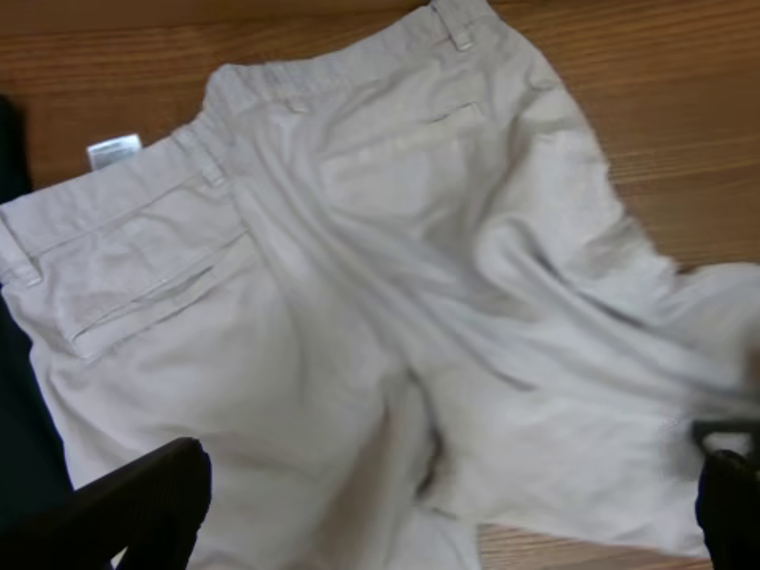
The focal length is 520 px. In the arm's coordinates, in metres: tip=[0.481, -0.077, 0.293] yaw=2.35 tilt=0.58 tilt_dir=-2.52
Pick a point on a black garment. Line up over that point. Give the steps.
Black garment: at (7, 464)
Where the gripper would land: (414, 375)
Gap right in the image ~ -0.272 m
Gap up in the image ~ -0.060 m
Image right, in the arm's axes = (cos(yaw), sin(yaw)) = (cos(2.35), sin(2.35)) = (-0.703, 0.711)
Image up, in the arm's axes = (-sin(yaw), cos(yaw)) = (-0.711, -0.703)
Move = gap right * image right + gap up * image up = -0.272 * (-0.703, 0.711) + (-0.060) * (-0.711, -0.703) = (0.234, -0.151) m
Target = tip + move = (0.481, -0.077) + (0.234, -0.151) = (0.715, -0.228) m
Length of the move = sqrt(0.234**2 + (-0.151)**2) = 0.278 m
Lined up already (within 0.02 m)? 0.278 >= 0.02, so no
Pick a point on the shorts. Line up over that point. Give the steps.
Shorts: at (352, 290)
Where the gripper would land: (414, 375)
Gap right in the image ~ -0.049 m
Gap up in the image ~ 0.064 m
Image right, in the arm's axes = (cos(yaw), sin(yaw)) = (cos(2.35), sin(2.35)) = (-0.703, 0.711)
Image up, in the arm's axes = (-sin(yaw), cos(yaw)) = (-0.711, -0.703)
Move = gap right * image right + gap up * image up = -0.049 * (-0.703, 0.711) + 0.064 * (-0.711, -0.703) = (-0.011, -0.080) m
Target = tip + move = (0.481, -0.077) + (-0.011, -0.080) = (0.470, -0.157) m
Length of the move = sqrt((-0.011)**2 + (-0.080)**2) = 0.081 m
Lined up already (within 0.02 m)? 0.081 >= 0.02, so no
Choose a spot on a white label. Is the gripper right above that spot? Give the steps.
White label: at (116, 149)
Where the gripper would land: (414, 375)
Gap right in the image ~ -0.232 m
Gap up in the image ~ 0.168 m
Image right, in the arm's axes = (cos(yaw), sin(yaw)) = (cos(2.35), sin(2.35)) = (-0.703, 0.711)
Image up, in the arm's axes = (-sin(yaw), cos(yaw)) = (-0.711, -0.703)
Move = gap right * image right + gap up * image up = -0.232 * (-0.703, 0.711) + 0.168 * (-0.711, -0.703) = (0.044, -0.283) m
Target = tip + move = (0.481, -0.077) + (0.044, -0.283) = (0.525, -0.360) m
Length of the move = sqrt(0.044**2 + (-0.283)**2) = 0.286 m
Lined up (within 0.02 m)? 0.286 >= 0.02, so no
